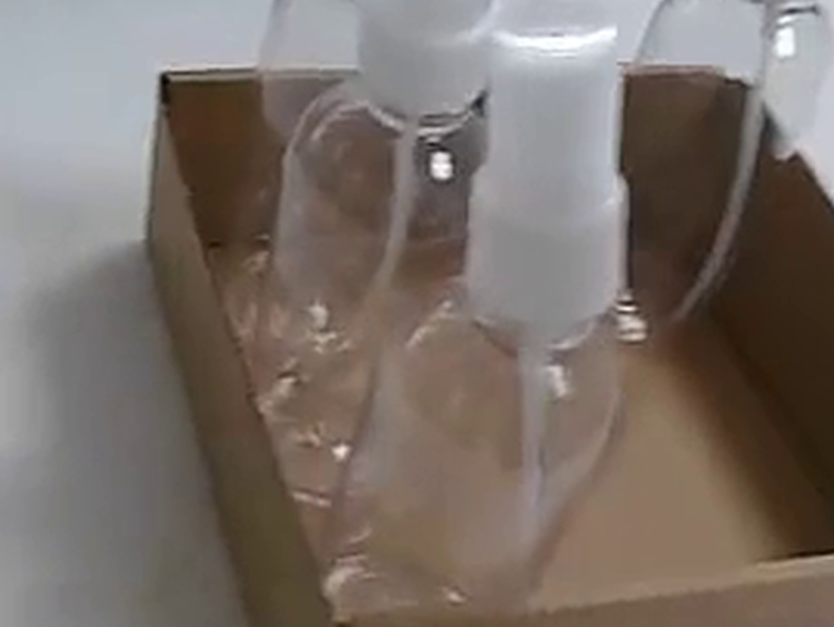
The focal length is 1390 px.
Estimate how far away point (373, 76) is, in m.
0.260
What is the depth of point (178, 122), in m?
0.330
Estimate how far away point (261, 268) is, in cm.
34.1
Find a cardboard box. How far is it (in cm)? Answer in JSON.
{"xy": [810, 516], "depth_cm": 33.3}
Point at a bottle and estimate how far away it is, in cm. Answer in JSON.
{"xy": [742, 26], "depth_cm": 30.5}
